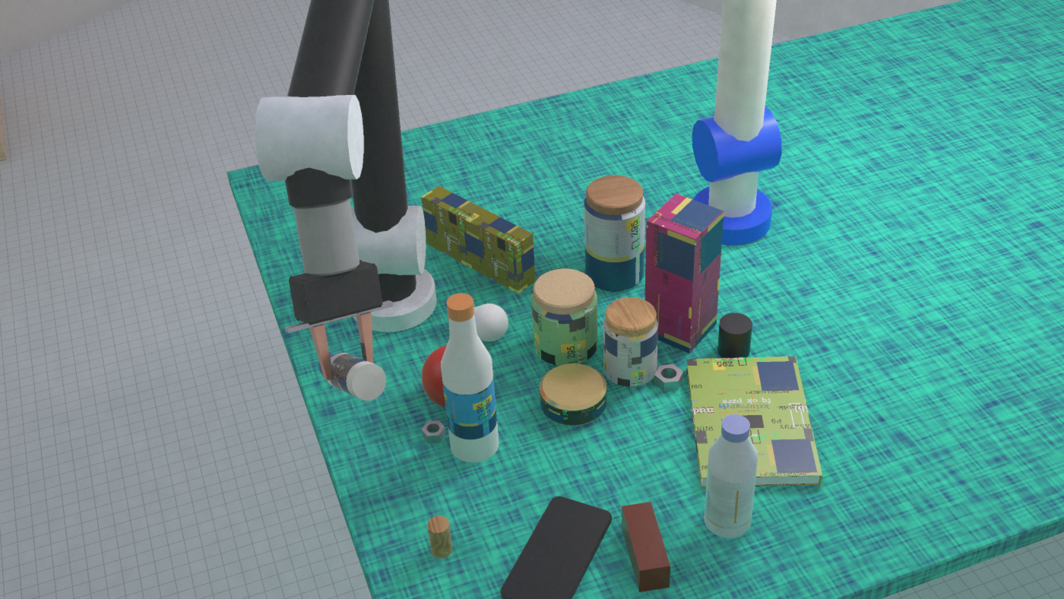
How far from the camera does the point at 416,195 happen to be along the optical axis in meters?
1.984

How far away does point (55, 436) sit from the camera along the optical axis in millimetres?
2802

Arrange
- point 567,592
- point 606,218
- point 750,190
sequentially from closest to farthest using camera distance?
point 567,592 < point 606,218 < point 750,190

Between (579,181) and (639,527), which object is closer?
(639,527)

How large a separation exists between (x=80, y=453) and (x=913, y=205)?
1.841 m

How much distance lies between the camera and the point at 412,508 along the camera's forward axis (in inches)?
58.64

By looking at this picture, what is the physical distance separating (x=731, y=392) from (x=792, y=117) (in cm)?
69.5

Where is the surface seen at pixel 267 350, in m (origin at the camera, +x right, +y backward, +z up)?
(-0.628, -2.995, -0.120)

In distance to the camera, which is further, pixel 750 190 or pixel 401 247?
pixel 750 190

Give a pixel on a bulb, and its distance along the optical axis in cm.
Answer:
(489, 321), 167.7 cm

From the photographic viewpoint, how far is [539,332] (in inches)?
64.65

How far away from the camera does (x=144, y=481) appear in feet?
8.817

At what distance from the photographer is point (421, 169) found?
6.690 feet

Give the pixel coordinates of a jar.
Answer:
[630, 342]

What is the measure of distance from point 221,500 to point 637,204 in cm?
134.3

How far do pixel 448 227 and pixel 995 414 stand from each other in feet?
2.562

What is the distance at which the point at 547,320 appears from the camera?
5.303 ft

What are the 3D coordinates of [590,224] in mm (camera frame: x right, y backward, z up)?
(79, -1721, 102)

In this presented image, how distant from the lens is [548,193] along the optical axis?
6.474 feet
